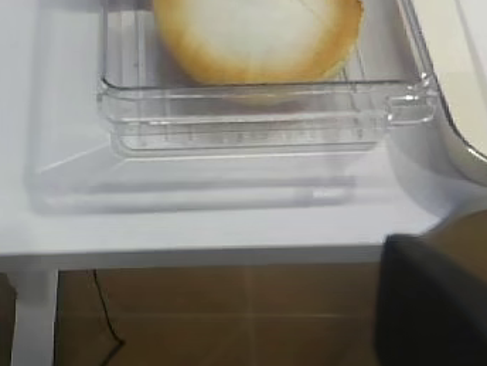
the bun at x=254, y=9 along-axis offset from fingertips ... 21.4 cm
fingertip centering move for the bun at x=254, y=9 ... Right by 3.5 cm; up by 1.6 cm
